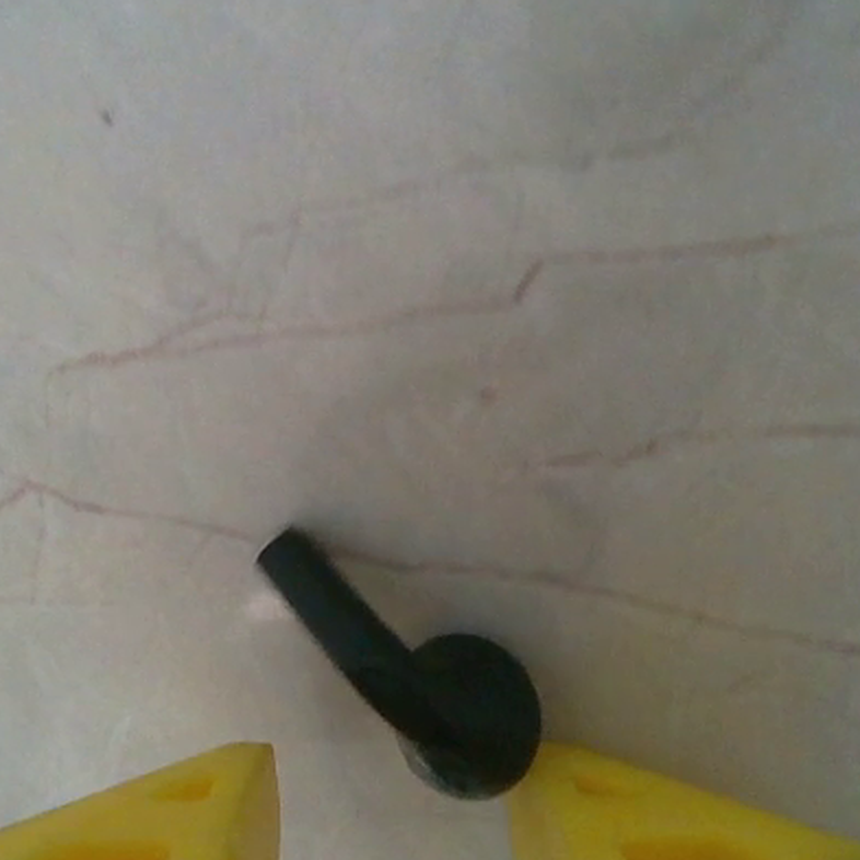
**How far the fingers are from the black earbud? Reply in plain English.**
The fingertips are 2.4 centimeters from the black earbud.

